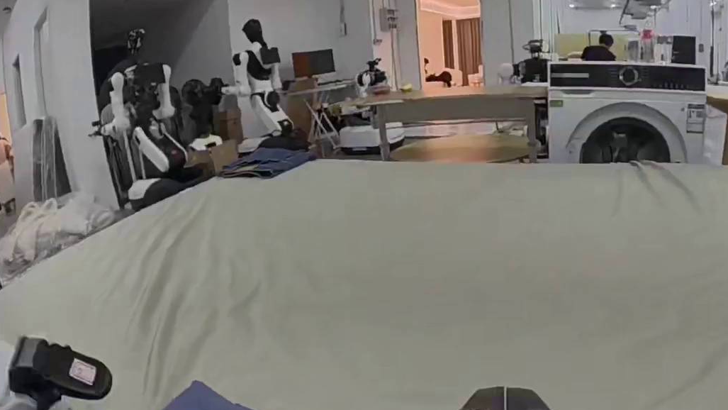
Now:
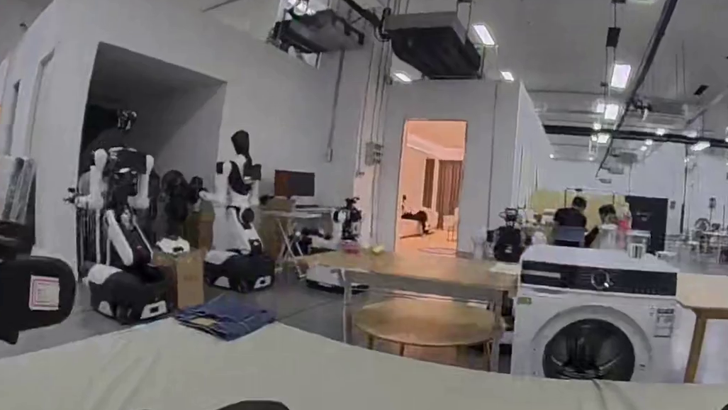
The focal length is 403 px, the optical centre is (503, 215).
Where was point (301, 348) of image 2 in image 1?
[344, 170]
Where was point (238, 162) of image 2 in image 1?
[254, 50]
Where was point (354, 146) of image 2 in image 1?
[367, 15]
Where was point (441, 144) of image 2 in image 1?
[455, 3]
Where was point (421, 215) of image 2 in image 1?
[445, 76]
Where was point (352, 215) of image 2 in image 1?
[376, 77]
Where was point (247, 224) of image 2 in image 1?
[274, 107]
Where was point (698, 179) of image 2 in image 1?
[726, 22]
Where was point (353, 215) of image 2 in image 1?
[377, 77]
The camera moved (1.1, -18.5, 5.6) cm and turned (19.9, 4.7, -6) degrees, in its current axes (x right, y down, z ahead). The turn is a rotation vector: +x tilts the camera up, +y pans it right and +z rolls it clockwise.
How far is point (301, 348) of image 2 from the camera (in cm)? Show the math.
Same point in image 1: (344, 170)
Lens distortion: too large to triangulate
Estimated depth ≈ 104.0 cm
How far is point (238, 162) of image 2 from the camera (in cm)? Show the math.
Same point in image 1: (254, 50)
Lens distortion: too large to triangulate
Estimated depth ≈ 335.2 cm
